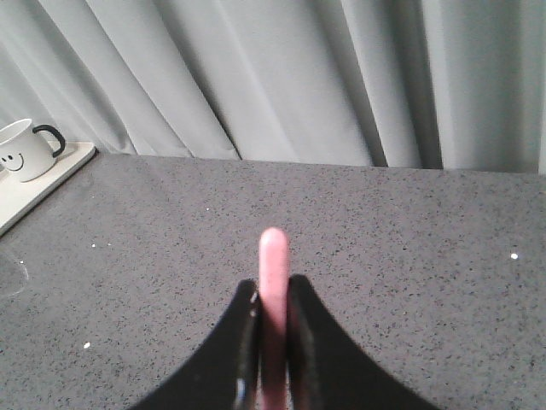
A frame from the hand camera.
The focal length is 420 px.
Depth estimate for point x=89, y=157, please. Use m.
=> 0.779
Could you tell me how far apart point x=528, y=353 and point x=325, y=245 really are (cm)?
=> 18.7
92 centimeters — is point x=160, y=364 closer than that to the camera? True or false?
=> true
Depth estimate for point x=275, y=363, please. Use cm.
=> 9.9
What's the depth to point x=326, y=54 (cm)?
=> 42.0
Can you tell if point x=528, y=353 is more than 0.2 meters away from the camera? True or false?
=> true
